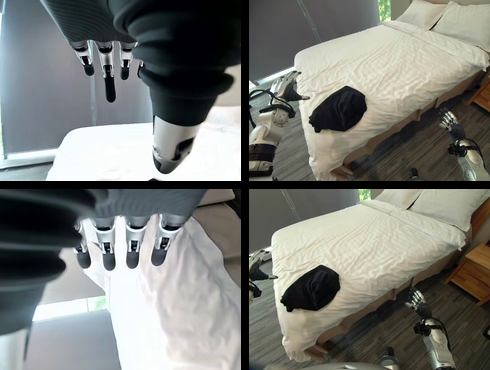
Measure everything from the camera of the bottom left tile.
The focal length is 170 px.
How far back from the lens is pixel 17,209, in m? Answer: approx. 0.054 m
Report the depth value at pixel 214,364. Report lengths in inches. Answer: approx. 12.5 in
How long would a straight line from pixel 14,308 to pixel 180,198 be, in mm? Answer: approx. 92 mm
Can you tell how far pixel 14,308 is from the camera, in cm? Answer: approx. 7.3 cm
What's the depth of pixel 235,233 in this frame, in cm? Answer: approx. 47.8 cm
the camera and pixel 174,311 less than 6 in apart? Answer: no
